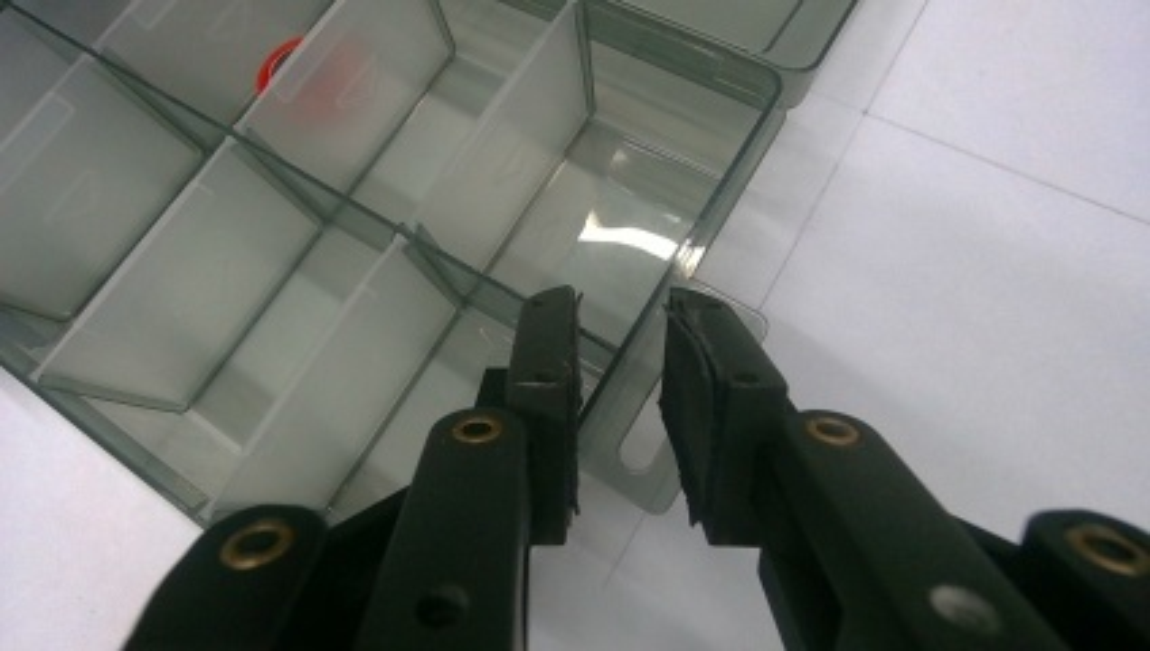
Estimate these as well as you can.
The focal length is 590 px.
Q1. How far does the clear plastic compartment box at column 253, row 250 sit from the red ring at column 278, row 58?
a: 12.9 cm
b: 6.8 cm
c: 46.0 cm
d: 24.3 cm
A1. b

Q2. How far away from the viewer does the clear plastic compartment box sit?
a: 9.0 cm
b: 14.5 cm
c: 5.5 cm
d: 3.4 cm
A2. b

